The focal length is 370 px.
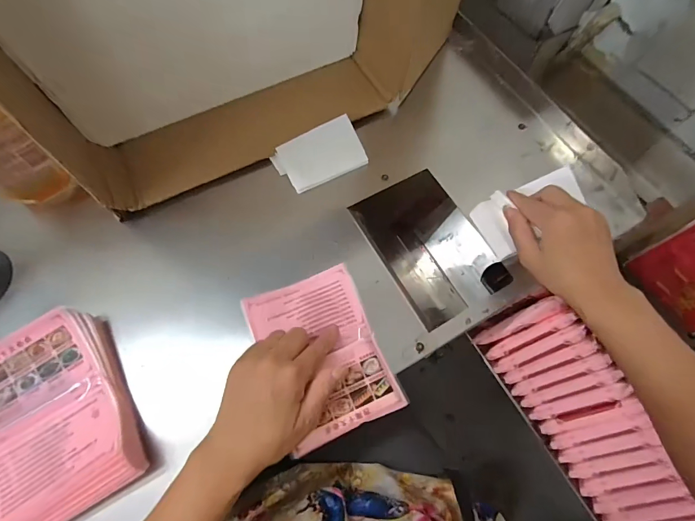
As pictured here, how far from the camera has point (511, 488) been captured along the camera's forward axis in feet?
3.108

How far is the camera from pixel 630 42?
0.748 metres

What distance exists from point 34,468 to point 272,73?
20.41 inches

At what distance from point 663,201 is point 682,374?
0.703m

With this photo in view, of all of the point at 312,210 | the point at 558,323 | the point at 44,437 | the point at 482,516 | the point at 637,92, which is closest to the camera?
the point at 44,437

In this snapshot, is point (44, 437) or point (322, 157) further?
point (322, 157)

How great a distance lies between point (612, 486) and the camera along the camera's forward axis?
420 millimetres

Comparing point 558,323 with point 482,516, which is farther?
point 558,323

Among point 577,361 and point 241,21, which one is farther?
point 241,21

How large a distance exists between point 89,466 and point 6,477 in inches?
3.01

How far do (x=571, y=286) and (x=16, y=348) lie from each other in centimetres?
53.3

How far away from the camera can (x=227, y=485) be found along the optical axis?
287 mm

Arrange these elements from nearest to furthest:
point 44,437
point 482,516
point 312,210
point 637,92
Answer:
point 44,437, point 482,516, point 312,210, point 637,92

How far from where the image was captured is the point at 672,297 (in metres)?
0.500

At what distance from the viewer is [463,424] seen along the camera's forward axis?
102.9 cm

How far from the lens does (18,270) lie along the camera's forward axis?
42.6 centimetres

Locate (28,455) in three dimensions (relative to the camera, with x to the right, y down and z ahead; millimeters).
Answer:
(-284, 174, 330)

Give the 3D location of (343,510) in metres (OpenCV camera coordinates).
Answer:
(-0.003, 0.235, 0.349)

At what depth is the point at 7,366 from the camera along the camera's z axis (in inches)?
14.09

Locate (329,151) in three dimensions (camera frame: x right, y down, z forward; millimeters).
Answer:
(-23, -138, 469)

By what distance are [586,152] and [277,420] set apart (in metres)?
0.482

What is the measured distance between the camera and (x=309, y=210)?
55.5 cm

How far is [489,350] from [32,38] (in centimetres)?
60.3
